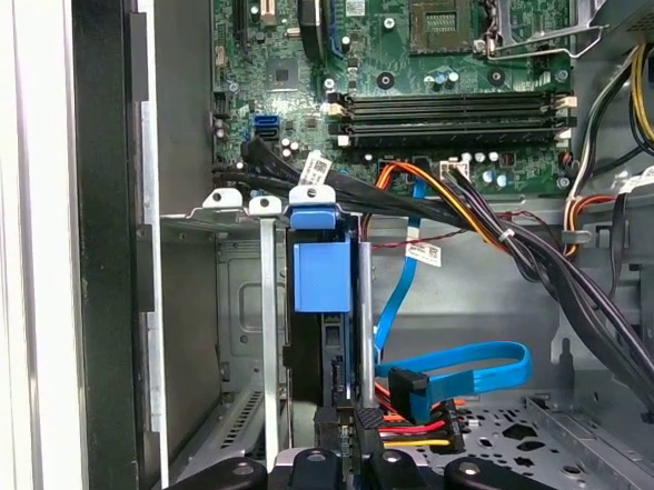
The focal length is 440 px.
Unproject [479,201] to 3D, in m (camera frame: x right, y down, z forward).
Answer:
(0.088, -0.025, 0.255)

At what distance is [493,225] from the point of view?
9.81 inches

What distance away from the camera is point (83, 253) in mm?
153

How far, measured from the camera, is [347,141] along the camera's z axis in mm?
290

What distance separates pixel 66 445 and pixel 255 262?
0.21 metres

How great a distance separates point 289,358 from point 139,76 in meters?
0.12

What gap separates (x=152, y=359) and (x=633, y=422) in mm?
262

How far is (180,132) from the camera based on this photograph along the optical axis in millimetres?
233

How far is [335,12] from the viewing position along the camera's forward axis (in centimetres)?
31.0

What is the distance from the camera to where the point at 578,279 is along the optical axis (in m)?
0.23

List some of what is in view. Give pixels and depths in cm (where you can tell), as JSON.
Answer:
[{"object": "motherboard", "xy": [409, 52], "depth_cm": 30.7}, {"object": "grey cage", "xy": [188, 320], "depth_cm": 25.0}, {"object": "disk", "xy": [323, 277], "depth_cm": 16.8}, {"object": "cables", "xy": [454, 379]}]

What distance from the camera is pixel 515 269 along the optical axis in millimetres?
322

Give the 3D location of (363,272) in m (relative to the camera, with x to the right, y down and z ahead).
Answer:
(0.015, 0.011, 0.178)

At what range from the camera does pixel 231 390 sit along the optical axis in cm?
31.7

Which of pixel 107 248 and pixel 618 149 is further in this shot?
pixel 618 149

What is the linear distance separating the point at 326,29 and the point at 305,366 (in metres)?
0.21

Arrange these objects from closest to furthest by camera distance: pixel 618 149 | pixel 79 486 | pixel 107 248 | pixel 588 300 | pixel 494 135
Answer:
pixel 107 248 → pixel 588 300 → pixel 494 135 → pixel 618 149 → pixel 79 486

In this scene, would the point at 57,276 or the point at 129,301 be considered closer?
the point at 129,301
